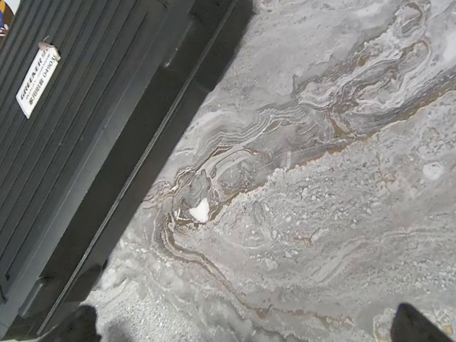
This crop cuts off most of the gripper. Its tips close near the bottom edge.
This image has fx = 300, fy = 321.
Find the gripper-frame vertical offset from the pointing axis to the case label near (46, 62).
3.2 cm up
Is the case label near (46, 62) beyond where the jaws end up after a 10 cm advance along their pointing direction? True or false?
true
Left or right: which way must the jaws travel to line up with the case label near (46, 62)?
left
